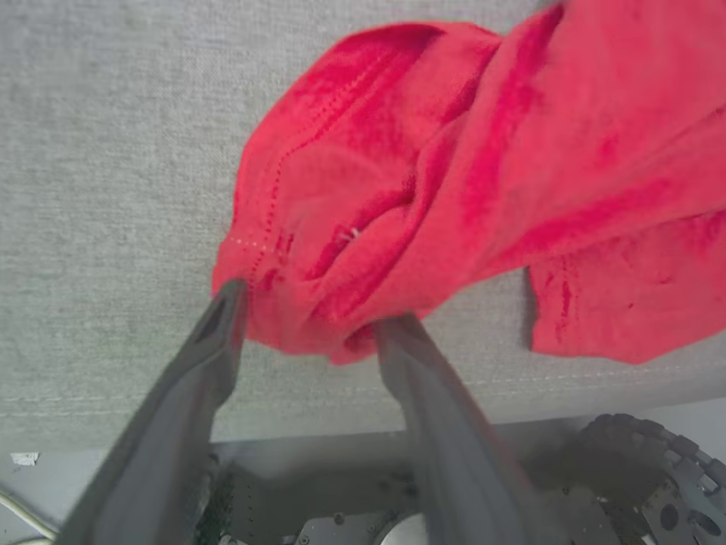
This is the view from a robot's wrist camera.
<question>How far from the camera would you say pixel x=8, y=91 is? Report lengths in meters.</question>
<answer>0.10 meters</answer>
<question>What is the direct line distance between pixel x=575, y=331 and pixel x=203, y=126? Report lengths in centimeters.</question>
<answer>16 centimeters</answer>
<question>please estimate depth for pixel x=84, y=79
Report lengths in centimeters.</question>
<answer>10 centimeters</answer>
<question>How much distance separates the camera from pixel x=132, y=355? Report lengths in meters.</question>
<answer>0.11 meters</answer>
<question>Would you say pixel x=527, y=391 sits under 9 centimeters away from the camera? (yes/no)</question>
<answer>no</answer>
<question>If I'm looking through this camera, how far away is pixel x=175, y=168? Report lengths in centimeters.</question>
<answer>11 centimeters</answer>
